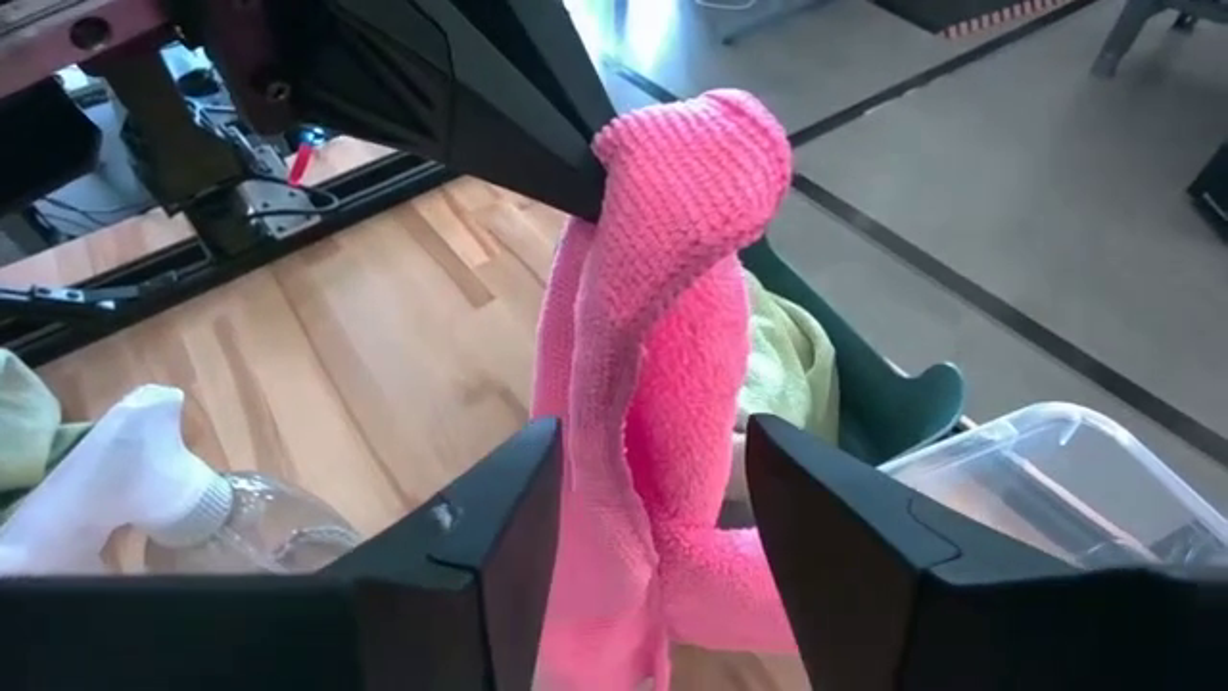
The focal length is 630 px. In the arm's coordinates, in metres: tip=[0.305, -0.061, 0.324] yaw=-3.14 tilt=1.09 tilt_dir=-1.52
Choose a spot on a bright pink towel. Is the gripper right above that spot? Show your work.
Bright pink towel: pixel (662, 578)
Where the gripper would land: (675, 521)
Offset right in the picture ~ -0.003 m
Offset up in the picture ~ -0.008 m
Picture right, in the arm's axes = (cos(yaw), sin(yaw)) = (cos(-3.14), sin(-3.14)) = (-1.000, -0.002)
Picture up, in the arm's axes = (-sin(yaw), cos(yaw)) = (0.002, -1.000)
Move = offset right * picture right + offset up * picture up = -0.003 * (-1.000, -0.002) + (-0.008) * (0.002, -1.000) = (0.003, 0.008) m
Goal = tip + move = (0.305, -0.061) + (0.003, 0.008) = (0.308, -0.053) m
Length of the move = sqrt(0.003**2 + 0.008**2) = 0.009 m
Lined up (within 0.02 m)? 0.009 < 0.02, so yes
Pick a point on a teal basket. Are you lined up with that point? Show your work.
Teal basket: pixel (902, 409)
Where the gripper would land: (675, 521)
Offset right in the picture ~ 0.162 m
Offset up in the picture ~ 0.190 m
Picture right, in the arm's axes = (cos(yaw), sin(yaw)) = (cos(-3.14), sin(-3.14)) = (-1.000, -0.002)
Picture up, in the arm's axes = (-sin(yaw), cos(yaw)) = (0.002, -1.000)
Move = offset right * picture right + offset up * picture up = 0.162 * (-1.000, -0.002) + 0.190 * (0.002, -1.000) = (-0.162, -0.190) m
Goal = tip + move = (0.305, -0.061) + (-0.162, -0.190) = (0.143, -0.251) m
Length of the move = sqrt((-0.162)**2 + (-0.190)**2) = 0.250 m
Lined up (within 0.02 m)? 0.250 >= 0.02, so no
